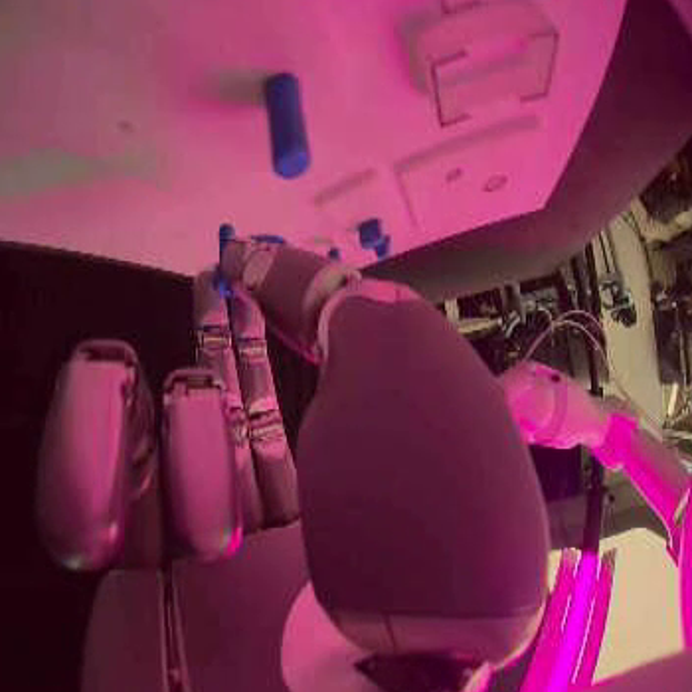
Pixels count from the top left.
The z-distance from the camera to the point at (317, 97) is 11.7 cm.
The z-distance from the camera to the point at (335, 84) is 11.2 cm.
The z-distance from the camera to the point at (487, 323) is 157.1 cm.
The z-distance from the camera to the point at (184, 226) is 17.9 cm.
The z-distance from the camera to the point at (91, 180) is 9.7 cm.
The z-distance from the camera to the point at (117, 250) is 16.3 cm.
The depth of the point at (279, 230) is 23.0 cm.
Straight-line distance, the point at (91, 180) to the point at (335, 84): 14.1 cm.
